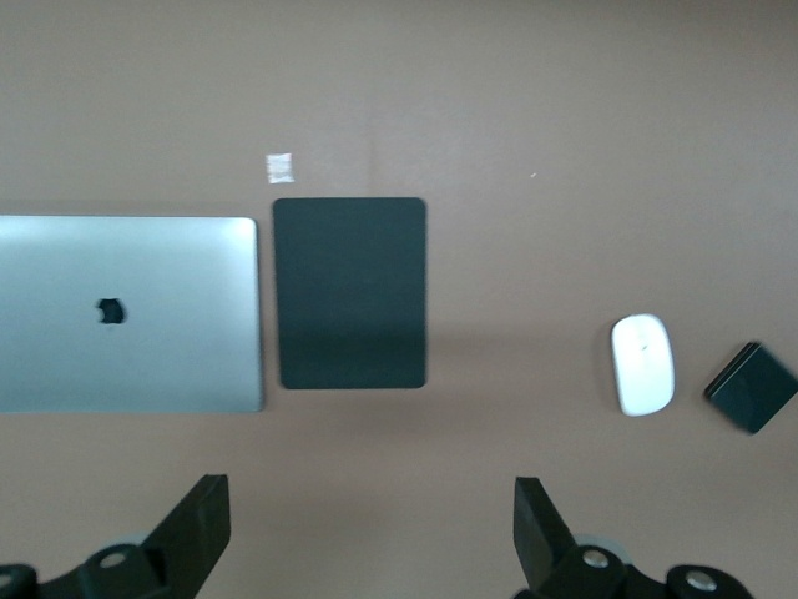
- What advance is still needed to bring the fingertips level with the mouse at pixel (644, 362)? A rough figure will do. Say it as you would aloud.
- Fourteen inches.
- By how much, and which way, is the mouse at pixel (644, 362) off to the side of the gripper? A rough figure will do. Say it as you would aloud.
- Right eleven inches.
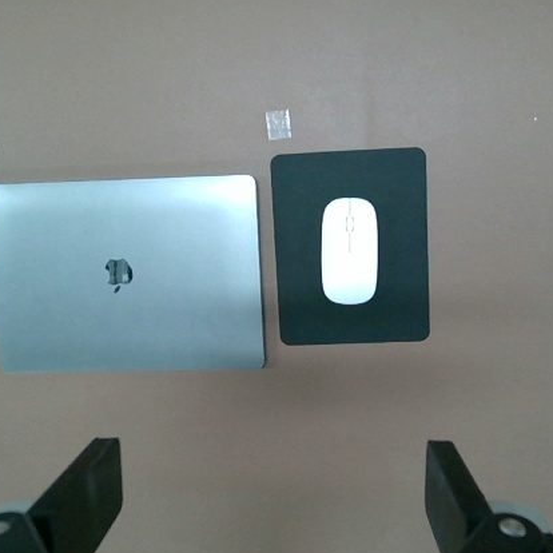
- What advance is still needed to bring the fingertips level with the small tape scrap at pixel (279, 126)? A rough figure will do. Say it as you would aloud.
- Sixteen inches.
